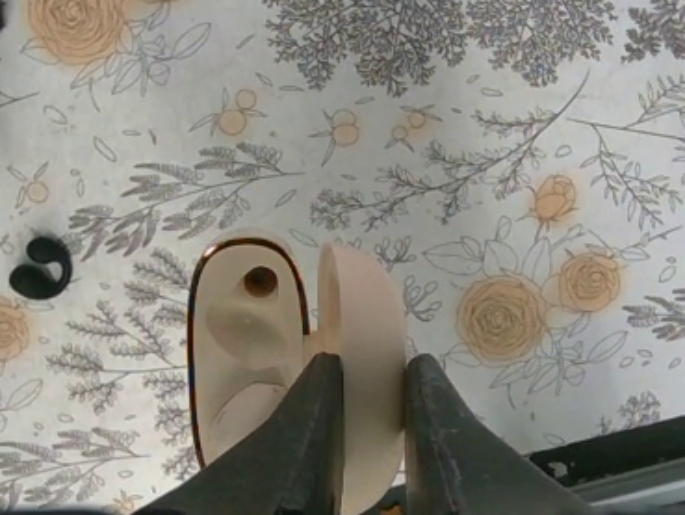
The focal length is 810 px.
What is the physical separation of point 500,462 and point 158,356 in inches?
11.25

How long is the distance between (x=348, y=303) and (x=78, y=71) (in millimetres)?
243

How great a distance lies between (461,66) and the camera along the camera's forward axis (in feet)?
1.091

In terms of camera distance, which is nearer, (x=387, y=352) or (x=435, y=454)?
(x=435, y=454)

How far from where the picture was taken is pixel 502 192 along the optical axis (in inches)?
13.39

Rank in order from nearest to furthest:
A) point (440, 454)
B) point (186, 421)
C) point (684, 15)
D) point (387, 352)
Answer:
1. point (440, 454)
2. point (387, 352)
3. point (684, 15)
4. point (186, 421)

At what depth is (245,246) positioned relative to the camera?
0.515ft

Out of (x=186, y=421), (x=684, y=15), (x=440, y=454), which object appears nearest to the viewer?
(x=440, y=454)

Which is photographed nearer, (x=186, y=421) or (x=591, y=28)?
(x=591, y=28)

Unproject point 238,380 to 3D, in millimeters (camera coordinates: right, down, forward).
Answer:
(-20, 24, 156)

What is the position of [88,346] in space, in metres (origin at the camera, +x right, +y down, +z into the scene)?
(-0.112, 0.040, 0.360)

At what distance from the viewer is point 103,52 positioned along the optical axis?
1.111 feet

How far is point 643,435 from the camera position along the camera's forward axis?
1.167ft

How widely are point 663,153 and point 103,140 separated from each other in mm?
237

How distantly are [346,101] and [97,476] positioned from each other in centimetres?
20.3

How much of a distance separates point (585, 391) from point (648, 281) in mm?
56

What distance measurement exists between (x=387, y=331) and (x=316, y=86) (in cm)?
21.2

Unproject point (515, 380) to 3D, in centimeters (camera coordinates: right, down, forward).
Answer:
(7.7, 5.5, 35.3)

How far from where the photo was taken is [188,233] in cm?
34.9

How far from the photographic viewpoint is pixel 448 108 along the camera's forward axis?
1.101 feet

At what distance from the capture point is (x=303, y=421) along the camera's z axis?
10.8 cm

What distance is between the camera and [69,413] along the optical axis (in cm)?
36.5

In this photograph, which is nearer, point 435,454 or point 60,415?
point 435,454
